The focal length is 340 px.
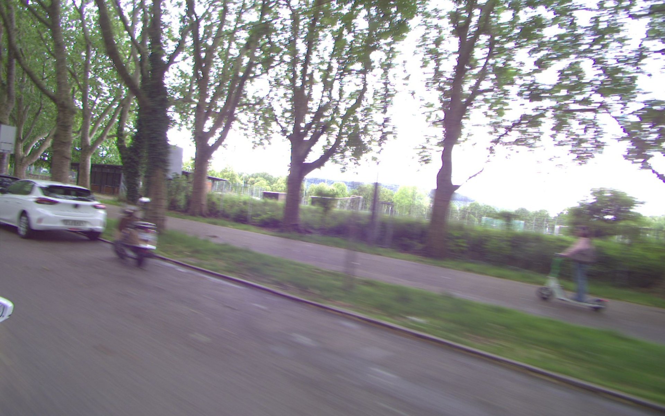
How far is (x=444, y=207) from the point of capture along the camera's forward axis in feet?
42.9

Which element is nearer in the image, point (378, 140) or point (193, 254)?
point (378, 140)

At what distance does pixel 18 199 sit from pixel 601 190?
25982 mm

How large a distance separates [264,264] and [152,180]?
16.3ft

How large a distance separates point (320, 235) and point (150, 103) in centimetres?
866

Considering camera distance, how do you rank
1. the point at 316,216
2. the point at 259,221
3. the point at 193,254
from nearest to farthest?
the point at 193,254
the point at 259,221
the point at 316,216

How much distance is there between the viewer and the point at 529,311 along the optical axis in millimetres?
6941

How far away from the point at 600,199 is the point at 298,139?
55.4 feet

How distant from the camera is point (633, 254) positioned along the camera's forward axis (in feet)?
38.9

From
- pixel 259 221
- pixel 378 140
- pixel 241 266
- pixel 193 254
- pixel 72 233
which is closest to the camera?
pixel 378 140

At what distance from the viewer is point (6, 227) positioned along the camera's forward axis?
32.9ft

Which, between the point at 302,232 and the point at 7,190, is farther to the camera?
the point at 302,232

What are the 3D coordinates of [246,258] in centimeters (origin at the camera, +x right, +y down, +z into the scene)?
(-235, 107, 920)

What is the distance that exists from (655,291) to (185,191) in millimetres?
23456

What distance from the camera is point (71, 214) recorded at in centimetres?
877

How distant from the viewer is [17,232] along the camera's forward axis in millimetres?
9286

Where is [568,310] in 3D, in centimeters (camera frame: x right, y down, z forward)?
(516, 197, 753)

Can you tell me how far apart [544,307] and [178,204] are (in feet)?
73.5

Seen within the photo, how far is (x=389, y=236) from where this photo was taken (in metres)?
15.2

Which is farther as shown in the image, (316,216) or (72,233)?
(316,216)

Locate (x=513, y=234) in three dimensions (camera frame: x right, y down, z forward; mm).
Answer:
(6709, 600, 12791)

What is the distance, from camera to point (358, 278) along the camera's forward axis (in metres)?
8.37

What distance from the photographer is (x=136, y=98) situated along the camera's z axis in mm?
10142
